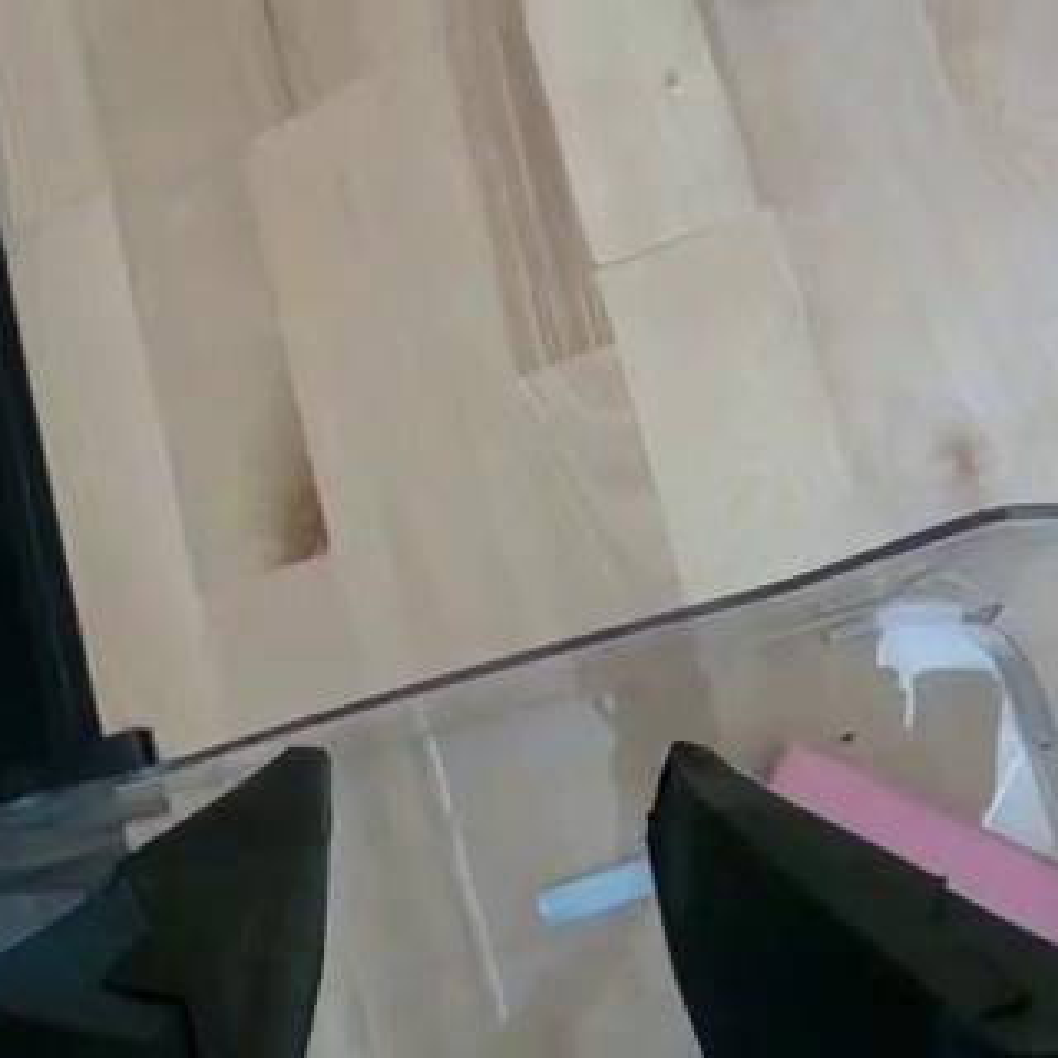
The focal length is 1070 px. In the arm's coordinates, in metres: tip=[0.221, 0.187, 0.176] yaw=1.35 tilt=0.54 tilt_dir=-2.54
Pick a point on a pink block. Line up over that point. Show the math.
Pink block: pixel (1039, 894)
Spot straight below the gripper: (726, 675)
Offset right in the image ≈ 0.072 m
Offset up in the image ≈ -0.051 m
Image right, in the arm's axes = (cos(yaw), sin(yaw)) = (cos(1.35), sin(1.35)) = (0.219, 0.976)
Image up, in the arm's axes = (-sin(yaw), cos(yaw)) = (-0.976, 0.219)
Move = offset right * image right + offset up * image up = 0.072 * (0.219, 0.976) + (-0.051) * (-0.976, 0.219) = (0.066, 0.059) m
Goal = tip + move = (0.221, 0.187) + (0.066, 0.059) = (0.287, 0.246) m
Distance to move = sqrt(0.066^2 + 0.059^2) = 0.089 m
Lined up before the move (within 0.02 m)? 0.089 >= 0.02, so no
